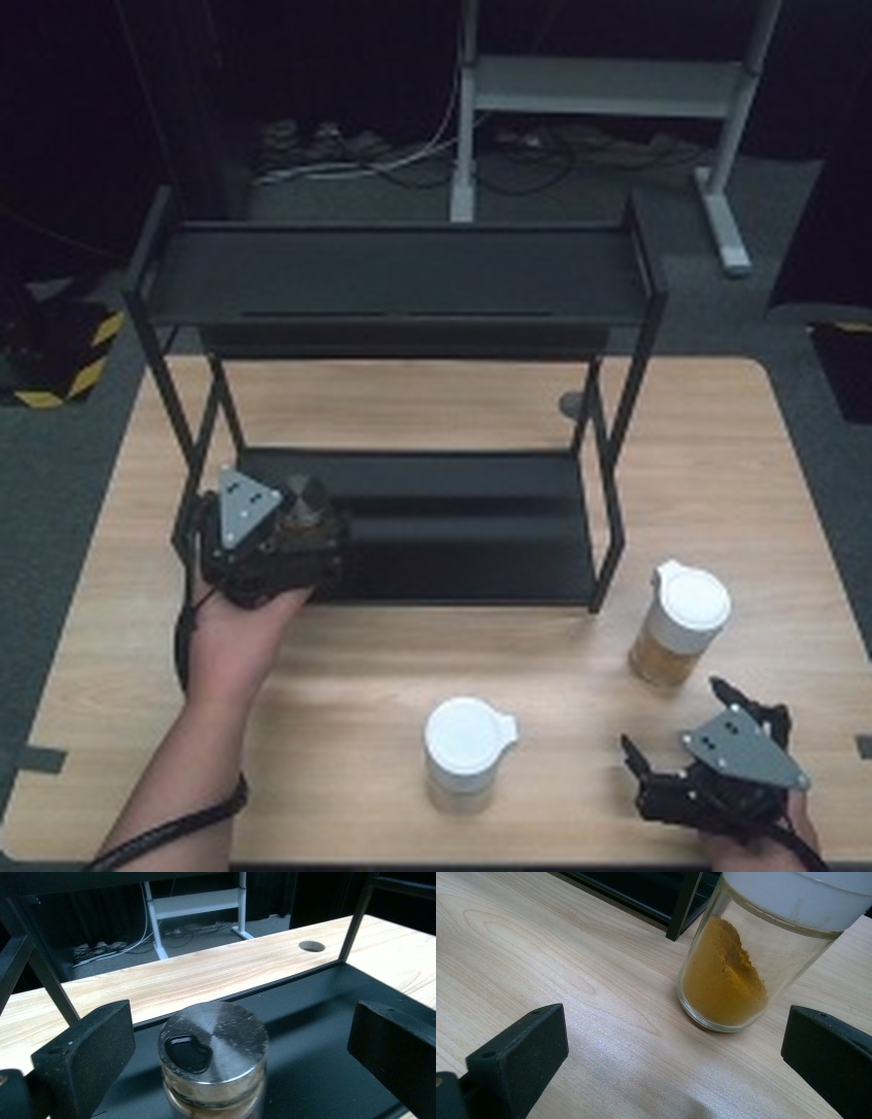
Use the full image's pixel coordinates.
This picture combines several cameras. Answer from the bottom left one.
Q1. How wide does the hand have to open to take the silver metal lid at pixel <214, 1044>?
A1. 4.4 cm

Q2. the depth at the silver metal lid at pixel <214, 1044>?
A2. 9.3 cm

